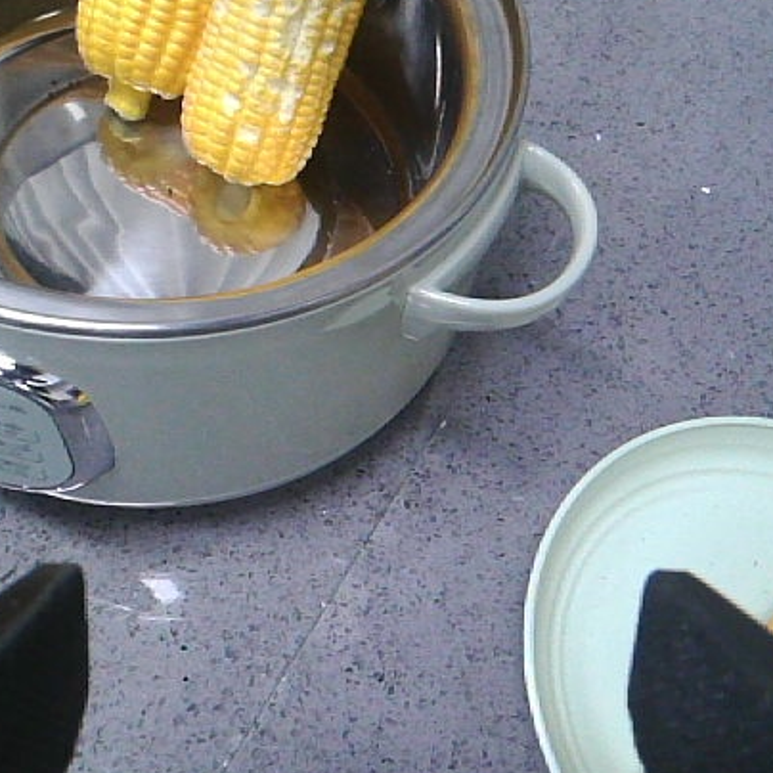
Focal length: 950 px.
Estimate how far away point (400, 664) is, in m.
0.341
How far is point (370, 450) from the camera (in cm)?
37.8
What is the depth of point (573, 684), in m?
0.336
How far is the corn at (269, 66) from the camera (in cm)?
31.7
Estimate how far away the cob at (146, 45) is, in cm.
32.7
